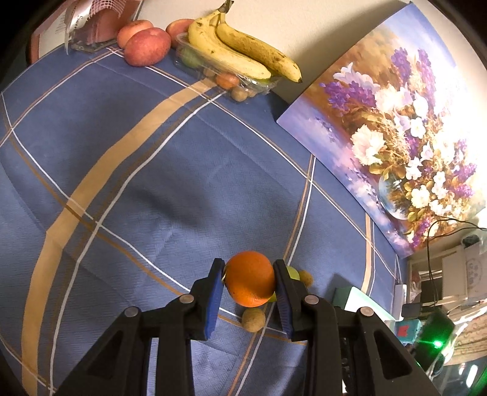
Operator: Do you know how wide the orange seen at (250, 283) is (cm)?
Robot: 3.0cm
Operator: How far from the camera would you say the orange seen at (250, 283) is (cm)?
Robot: 9.8cm
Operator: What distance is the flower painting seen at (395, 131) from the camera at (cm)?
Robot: 23.0cm
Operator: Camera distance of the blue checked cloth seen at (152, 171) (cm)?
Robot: 17.1cm
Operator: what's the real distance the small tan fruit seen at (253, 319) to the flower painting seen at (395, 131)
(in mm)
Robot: 368mm
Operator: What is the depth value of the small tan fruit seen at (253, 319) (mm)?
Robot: 161mm
